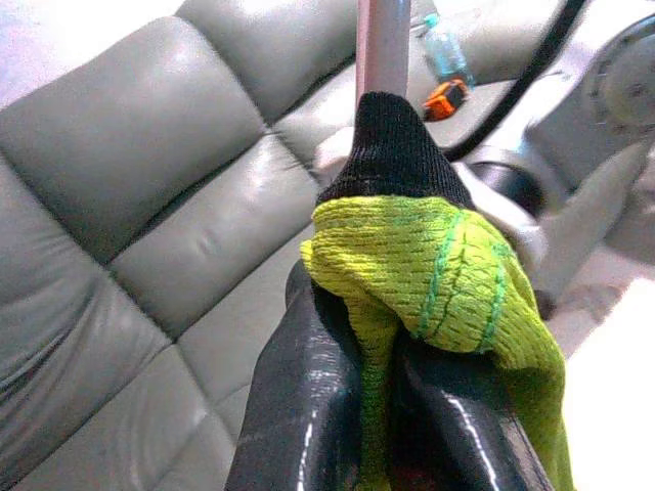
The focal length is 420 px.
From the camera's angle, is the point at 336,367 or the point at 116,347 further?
the point at 116,347

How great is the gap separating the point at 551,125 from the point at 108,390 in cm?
96.7

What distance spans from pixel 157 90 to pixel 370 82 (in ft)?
3.235

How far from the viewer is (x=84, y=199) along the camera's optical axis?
0.907 m

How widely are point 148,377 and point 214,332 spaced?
6.58 inches

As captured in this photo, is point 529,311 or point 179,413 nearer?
point 529,311

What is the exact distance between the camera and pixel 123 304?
0.945 m

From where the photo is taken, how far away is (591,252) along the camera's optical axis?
0.936 metres

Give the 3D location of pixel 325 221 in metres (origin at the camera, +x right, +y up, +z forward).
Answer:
(-0.001, 0.004, 0.067)

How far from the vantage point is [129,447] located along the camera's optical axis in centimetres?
76.7

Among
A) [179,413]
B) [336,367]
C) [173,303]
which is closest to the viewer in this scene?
[336,367]

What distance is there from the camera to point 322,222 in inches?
2.66

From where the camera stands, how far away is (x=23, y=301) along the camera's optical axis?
842 mm

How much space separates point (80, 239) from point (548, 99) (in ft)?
3.237

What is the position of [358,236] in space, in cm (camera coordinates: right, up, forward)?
(0.4, 0.1, 6.3)

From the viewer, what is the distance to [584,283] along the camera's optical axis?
3.453ft

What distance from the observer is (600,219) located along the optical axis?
0.889 meters

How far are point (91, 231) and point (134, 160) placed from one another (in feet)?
0.615

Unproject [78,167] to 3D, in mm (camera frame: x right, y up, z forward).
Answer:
(-543, 165, 894)

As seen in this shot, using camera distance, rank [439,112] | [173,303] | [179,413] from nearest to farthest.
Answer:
[179,413], [173,303], [439,112]

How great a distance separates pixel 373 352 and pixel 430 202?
25mm

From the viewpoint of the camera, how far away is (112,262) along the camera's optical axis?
960mm

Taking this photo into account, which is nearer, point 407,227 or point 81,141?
point 407,227
